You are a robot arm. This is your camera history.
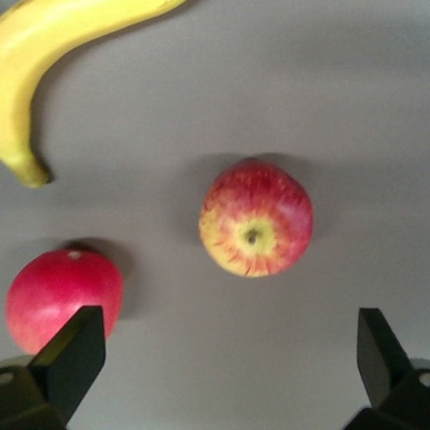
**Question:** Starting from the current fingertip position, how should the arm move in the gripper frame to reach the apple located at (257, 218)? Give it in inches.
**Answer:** right 0.4 / up 0.9 / forward 3.9

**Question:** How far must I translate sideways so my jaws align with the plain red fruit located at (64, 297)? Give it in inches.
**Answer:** left 4.6

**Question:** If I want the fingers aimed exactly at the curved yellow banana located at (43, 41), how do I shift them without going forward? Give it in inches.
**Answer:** left 4.6 / up 5.1

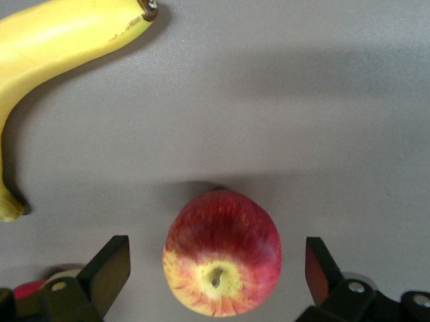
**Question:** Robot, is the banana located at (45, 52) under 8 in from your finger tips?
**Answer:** yes

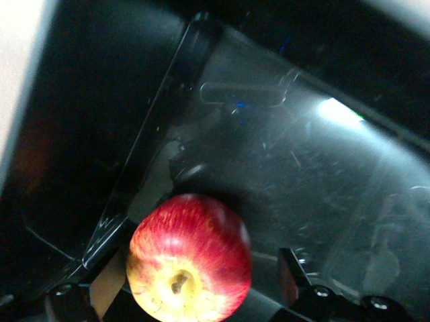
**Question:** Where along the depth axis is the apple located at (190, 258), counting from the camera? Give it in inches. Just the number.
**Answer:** 5.1

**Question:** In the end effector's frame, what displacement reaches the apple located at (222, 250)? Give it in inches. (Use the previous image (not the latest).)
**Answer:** right 0.1 / up 0.0 / forward 0.0

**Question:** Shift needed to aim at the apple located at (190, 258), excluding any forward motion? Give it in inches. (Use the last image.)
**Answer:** left 0.1 / up 0.7

